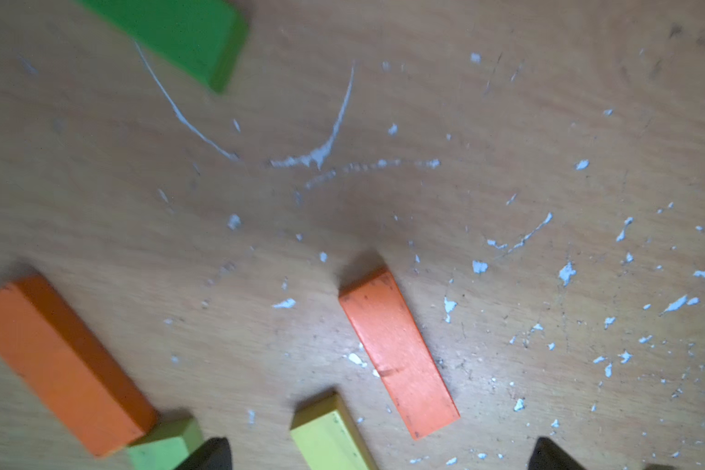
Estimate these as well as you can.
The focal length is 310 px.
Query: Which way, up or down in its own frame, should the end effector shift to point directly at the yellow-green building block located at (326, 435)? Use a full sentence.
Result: In the tool frame, pointing straight at the yellow-green building block located at (326, 435) requires the gripper to move down.
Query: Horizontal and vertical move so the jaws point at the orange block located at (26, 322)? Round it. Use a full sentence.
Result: Pointing the fingers straight at the orange block located at (26, 322) calls for a shift of 16 cm to the left and 1 cm up.
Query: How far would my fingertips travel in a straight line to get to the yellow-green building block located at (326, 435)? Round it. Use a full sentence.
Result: Measured at the fingertips, my distance to the yellow-green building block located at (326, 435) is 8 cm.
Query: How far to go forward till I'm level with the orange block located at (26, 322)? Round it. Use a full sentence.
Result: Counting only the direction the gripper points, the orange block located at (26, 322) is ahead of the jaw tips by 6 cm.
